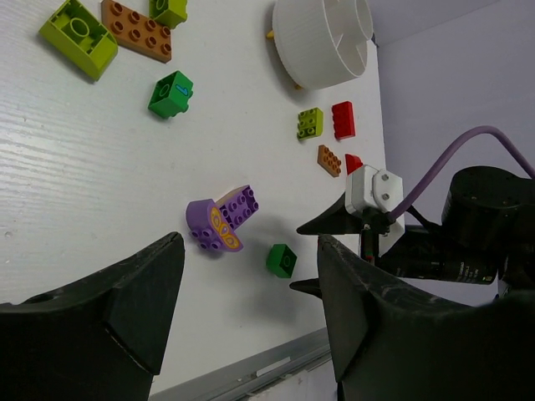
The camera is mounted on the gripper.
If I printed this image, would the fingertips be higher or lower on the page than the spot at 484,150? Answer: The fingertips are lower in the image.
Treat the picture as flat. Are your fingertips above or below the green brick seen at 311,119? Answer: The fingertips appear below the green brick seen at 311,119 in the picture.
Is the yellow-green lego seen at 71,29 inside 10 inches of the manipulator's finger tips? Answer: Yes.
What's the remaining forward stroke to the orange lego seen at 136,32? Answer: About 8.4 inches.
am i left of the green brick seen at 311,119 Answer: Yes.
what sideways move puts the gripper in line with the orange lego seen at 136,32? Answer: 4.2 inches left, roughly.
